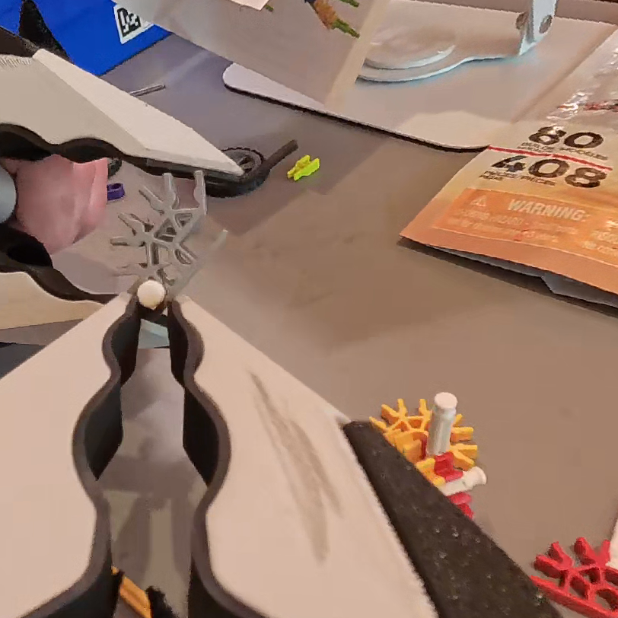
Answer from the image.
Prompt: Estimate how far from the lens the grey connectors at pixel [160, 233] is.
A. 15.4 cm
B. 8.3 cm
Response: A

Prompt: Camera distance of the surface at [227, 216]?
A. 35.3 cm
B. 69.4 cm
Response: A

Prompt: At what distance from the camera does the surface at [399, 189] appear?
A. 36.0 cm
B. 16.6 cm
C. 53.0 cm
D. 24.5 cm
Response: A

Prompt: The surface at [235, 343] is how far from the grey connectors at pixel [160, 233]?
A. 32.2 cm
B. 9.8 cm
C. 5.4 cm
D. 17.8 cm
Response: C

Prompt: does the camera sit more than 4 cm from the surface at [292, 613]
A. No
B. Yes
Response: B

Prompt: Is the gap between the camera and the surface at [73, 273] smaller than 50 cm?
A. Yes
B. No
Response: A

